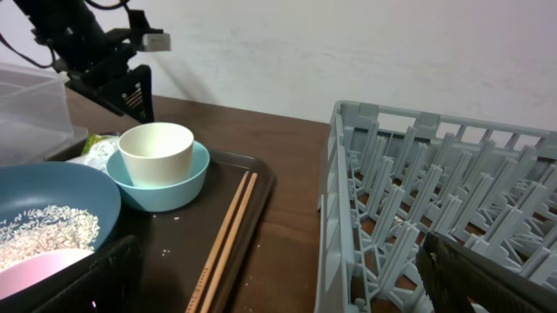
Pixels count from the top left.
[request] fingertips to the light-blue bowl at <157, 199>, forward component along the tool axis only? Measure in centimeters. Return JSON.
[reply] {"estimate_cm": 18.2}
[request] Do we move right or left to line up with the white cup at <155, 144>? Return JSON.
[reply] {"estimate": "left"}
[request] Measured only along the gripper's pointing direction, how far away from the fingertips is the white cup at <155, 144>? Measure in centimeters. Return JSON.
[reply] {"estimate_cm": 23.2}
[request] Is the rice at <63, 227> on the gripper's right or left side? Return JSON.
[reply] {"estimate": "left"}
[request] Compute the distance from the fingertips to the black tray at <178, 230>. Measure in centimeters. Return JSON.
[reply] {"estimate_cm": 24.5}
[request] what's the forward distance to the rice at <63, 227> from the fingertips along the tool axis
Measure in centimeters. Return JSON.
[reply] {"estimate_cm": 15.8}
